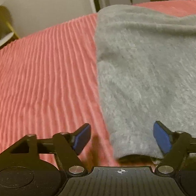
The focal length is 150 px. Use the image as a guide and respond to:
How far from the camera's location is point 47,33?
472mm

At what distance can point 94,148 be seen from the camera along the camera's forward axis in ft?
0.597

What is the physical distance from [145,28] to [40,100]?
0.708 ft

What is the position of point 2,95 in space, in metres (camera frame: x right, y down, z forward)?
(-0.233, -0.003, 0.320)

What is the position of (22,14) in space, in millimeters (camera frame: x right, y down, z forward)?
(-1012, -1031, 1589)

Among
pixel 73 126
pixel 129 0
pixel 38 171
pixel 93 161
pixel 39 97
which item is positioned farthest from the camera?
pixel 129 0

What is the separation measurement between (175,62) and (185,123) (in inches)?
3.64

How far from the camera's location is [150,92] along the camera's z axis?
16.7 centimetres

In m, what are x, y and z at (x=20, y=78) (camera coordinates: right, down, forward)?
(-0.193, -0.045, 0.343)

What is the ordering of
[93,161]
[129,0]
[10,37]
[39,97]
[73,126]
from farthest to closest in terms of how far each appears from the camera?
[10,37] → [129,0] → [39,97] → [73,126] → [93,161]

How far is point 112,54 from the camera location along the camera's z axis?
8.55 inches

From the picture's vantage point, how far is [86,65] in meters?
0.294

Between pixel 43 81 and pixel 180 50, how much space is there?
26.4 centimetres

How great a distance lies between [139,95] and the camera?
166mm

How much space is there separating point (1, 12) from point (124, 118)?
7.098ft

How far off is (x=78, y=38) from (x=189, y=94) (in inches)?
12.29

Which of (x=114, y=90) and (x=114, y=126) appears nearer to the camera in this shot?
(x=114, y=126)

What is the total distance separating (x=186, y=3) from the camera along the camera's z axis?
429 mm

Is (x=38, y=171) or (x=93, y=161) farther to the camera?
(x=93, y=161)

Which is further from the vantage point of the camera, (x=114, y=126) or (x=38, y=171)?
(x=114, y=126)

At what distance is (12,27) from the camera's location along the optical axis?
1588mm

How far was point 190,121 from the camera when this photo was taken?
138 mm

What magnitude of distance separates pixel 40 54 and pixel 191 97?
0.379m
